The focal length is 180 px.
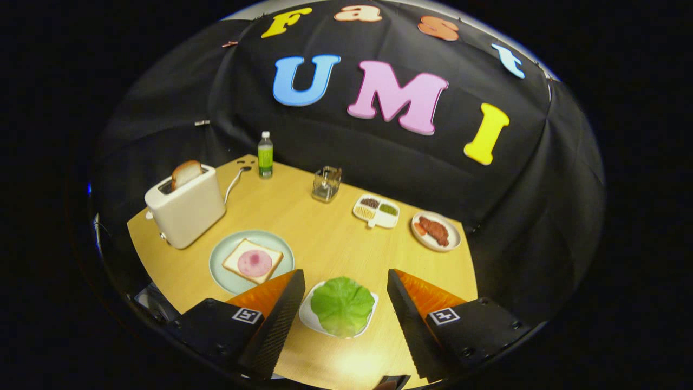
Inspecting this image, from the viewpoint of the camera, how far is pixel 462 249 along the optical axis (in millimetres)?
506

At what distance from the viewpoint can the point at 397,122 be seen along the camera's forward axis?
24.36 inches

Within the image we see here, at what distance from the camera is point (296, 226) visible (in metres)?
0.485

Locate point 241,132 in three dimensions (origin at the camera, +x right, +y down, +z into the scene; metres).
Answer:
(-0.639, -0.465, 0.816)

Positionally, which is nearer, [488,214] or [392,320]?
[392,320]

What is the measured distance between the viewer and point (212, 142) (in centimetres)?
81.5

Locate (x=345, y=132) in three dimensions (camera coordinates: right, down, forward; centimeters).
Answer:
(-2.6, -33.4, 69.7)

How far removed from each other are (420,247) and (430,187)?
36.6 centimetres

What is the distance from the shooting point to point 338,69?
1.750 ft

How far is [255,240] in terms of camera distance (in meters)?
0.394

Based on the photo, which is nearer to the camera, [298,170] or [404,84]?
[404,84]

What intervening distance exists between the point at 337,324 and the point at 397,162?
26.74 inches

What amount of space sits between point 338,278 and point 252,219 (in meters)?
0.323

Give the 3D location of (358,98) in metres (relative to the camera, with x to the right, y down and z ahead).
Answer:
(0.027, -0.476, 0.597)

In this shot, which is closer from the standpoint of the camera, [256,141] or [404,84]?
[404,84]

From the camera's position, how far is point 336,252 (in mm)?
432

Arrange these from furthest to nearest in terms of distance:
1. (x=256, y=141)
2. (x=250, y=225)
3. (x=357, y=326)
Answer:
(x=256, y=141) > (x=250, y=225) > (x=357, y=326)

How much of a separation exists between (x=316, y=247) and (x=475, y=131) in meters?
0.765

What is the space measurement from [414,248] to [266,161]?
2.118 feet

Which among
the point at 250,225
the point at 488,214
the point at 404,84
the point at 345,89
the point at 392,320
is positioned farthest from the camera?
the point at 488,214

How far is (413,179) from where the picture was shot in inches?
28.95

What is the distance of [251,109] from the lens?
71.4cm

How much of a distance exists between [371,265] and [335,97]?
0.715 meters
